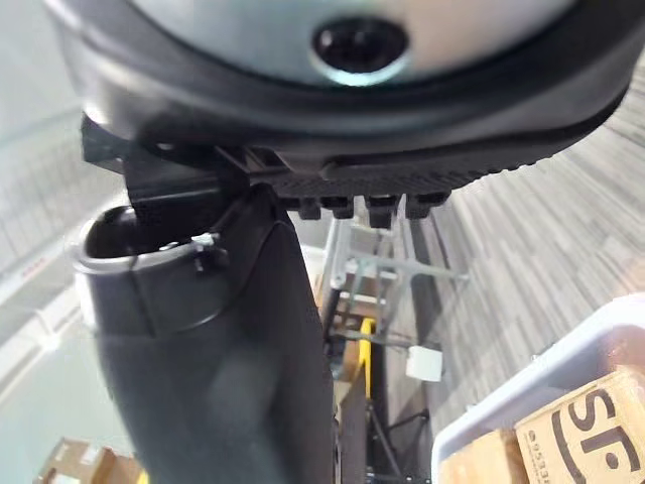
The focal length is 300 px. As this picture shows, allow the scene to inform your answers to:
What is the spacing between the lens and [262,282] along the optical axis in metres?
0.060

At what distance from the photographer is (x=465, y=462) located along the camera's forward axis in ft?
0.996

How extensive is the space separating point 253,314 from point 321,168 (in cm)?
3.4

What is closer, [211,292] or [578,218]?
[211,292]

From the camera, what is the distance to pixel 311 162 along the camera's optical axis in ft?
0.212

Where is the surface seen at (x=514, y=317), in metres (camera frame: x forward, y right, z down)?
(1.024, 0.626, 0.231)

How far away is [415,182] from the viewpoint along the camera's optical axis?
7.6cm

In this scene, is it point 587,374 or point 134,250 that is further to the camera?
point 587,374

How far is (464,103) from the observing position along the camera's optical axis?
0.161 ft

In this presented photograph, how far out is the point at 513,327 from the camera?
3.353ft

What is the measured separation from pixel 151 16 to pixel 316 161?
0.034 m

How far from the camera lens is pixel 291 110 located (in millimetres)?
50

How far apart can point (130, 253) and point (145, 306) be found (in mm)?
19

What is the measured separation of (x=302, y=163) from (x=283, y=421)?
0.054m

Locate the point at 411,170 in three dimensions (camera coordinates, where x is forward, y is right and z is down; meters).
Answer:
(0.069, 0.019, -0.018)

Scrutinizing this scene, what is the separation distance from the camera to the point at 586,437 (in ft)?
0.684

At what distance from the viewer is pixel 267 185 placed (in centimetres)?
6.8

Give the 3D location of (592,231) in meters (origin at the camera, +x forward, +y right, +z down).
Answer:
(0.827, 0.721, -0.047)

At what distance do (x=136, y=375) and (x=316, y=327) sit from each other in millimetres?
40

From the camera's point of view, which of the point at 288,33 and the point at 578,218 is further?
the point at 578,218

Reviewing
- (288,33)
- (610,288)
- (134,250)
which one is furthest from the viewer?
(610,288)

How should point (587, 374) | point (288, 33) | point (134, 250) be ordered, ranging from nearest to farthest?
point (288, 33) < point (134, 250) < point (587, 374)

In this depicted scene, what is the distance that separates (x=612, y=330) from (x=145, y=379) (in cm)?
28.0
